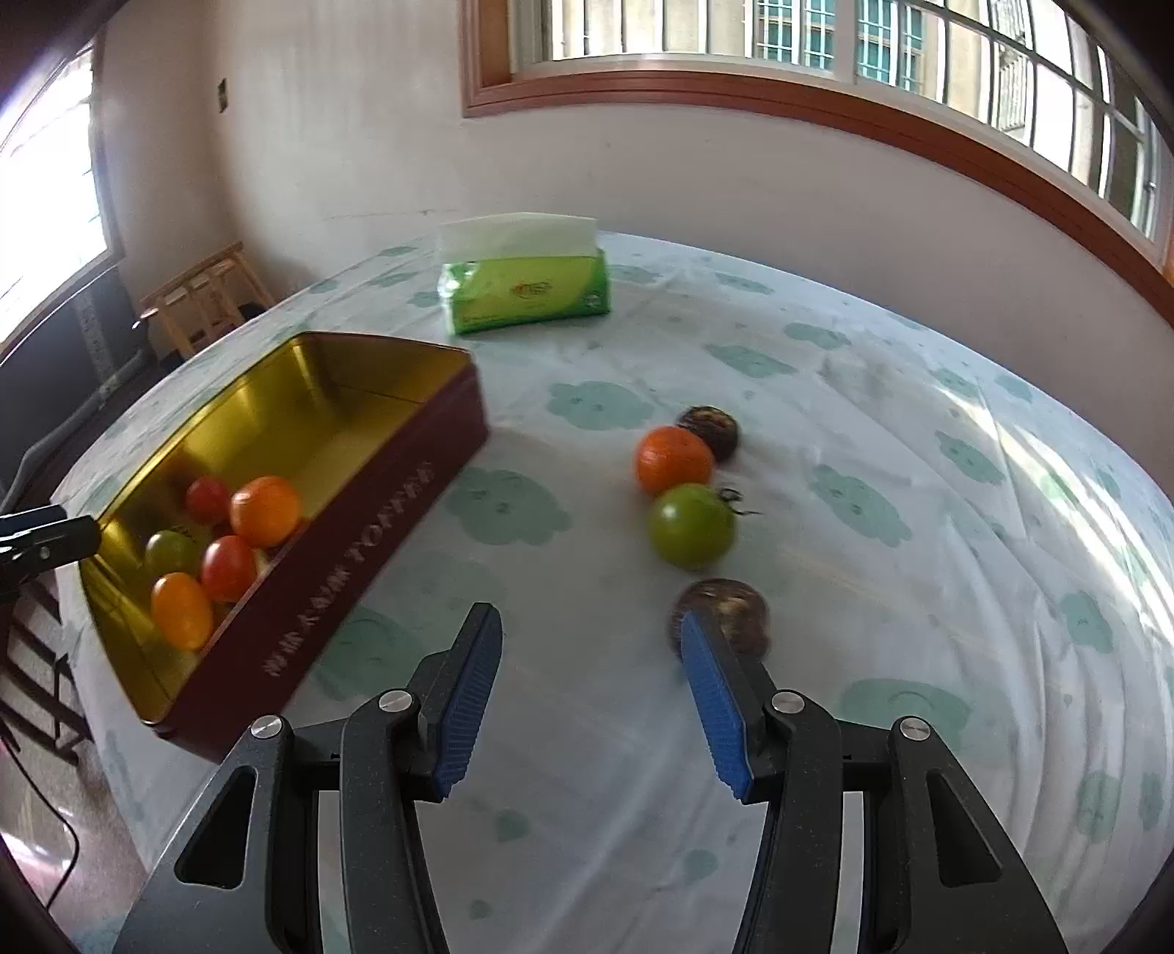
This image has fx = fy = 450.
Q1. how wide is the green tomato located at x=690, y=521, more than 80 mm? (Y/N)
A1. N

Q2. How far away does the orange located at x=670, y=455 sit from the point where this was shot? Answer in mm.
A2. 201

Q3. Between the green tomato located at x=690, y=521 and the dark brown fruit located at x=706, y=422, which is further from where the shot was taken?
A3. dark brown fruit

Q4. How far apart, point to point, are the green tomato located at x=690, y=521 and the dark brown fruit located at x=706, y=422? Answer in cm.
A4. 7.9

